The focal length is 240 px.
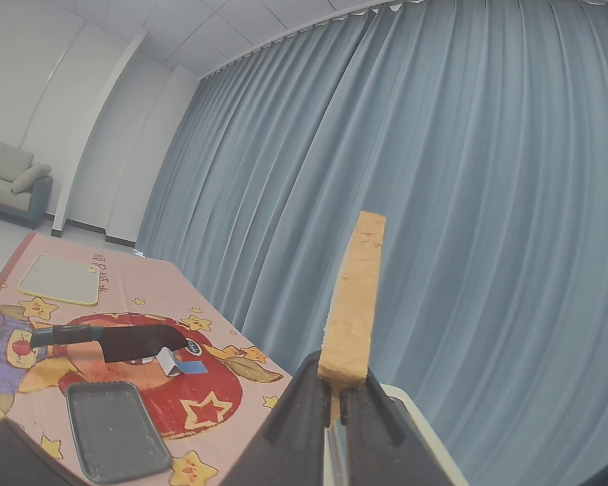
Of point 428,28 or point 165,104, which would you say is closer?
point 428,28

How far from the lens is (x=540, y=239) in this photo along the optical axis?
22.15 inches

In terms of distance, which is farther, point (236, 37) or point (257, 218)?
point (236, 37)

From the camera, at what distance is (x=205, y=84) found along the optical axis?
3.078 m

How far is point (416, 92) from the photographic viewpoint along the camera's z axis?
37.75 inches

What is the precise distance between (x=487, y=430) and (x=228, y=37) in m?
3.772

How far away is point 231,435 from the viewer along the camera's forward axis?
288mm

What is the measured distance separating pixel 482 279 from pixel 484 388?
0.385 m

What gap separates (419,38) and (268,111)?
1161 millimetres

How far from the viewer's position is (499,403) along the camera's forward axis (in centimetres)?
54.6

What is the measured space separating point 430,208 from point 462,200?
0.413 ft

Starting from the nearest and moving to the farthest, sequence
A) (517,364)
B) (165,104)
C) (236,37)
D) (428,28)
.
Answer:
(517,364), (428,28), (236,37), (165,104)

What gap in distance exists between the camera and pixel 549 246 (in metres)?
0.539

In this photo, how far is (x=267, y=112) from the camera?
5.536ft

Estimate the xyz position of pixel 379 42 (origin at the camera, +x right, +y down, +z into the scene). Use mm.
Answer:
(444, -1292, 1190)

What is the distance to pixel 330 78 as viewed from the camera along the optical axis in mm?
1350

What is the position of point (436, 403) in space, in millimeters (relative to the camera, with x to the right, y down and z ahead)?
(447, 577, 667)
